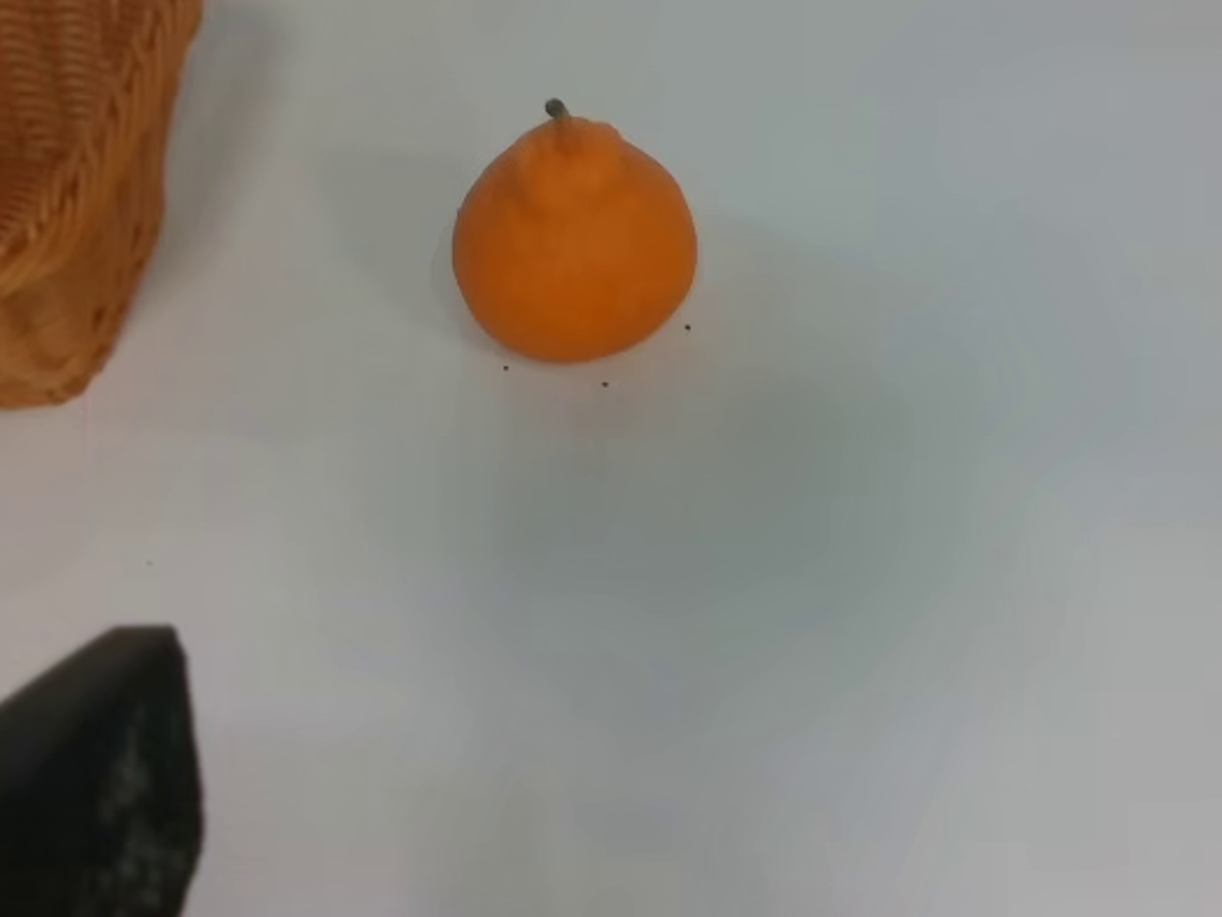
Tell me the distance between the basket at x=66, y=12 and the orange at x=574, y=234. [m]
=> Approximately 0.222m.
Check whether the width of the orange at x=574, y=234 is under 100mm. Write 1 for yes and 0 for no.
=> 1
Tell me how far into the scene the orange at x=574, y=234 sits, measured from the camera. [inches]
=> Looks like 17.7in.
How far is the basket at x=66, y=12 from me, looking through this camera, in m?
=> Around 0.521m.
